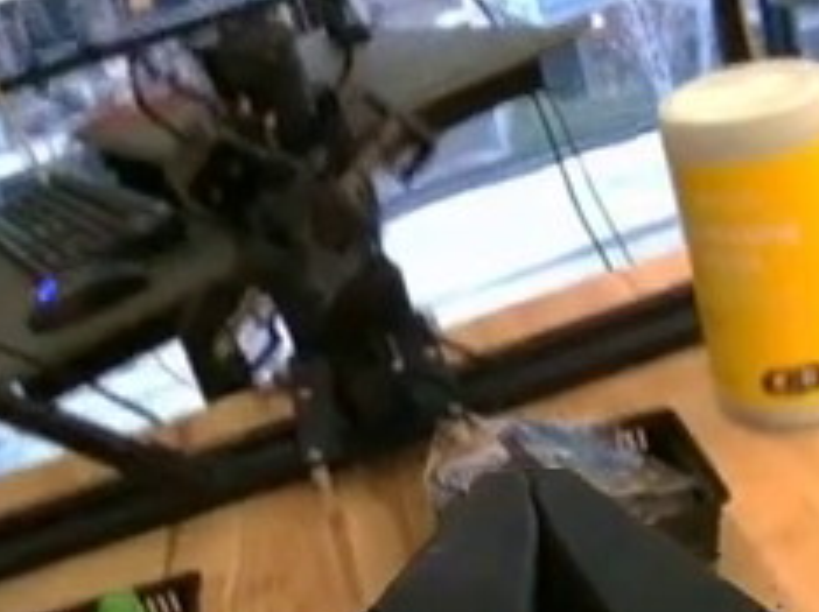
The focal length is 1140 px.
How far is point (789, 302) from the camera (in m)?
0.690
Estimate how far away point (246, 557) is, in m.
0.770
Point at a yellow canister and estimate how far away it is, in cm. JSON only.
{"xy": [750, 120], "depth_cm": 64.6}
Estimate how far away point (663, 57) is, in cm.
383.5
